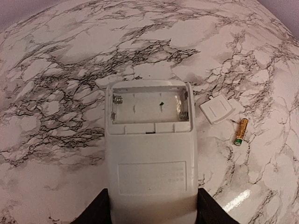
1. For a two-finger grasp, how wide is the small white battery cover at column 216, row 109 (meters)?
roughly 0.034 meters
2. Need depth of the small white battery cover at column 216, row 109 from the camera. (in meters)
0.211 meters or so.
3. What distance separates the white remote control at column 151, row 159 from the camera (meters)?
The camera is 0.085 meters from the white remote control at column 151, row 159.
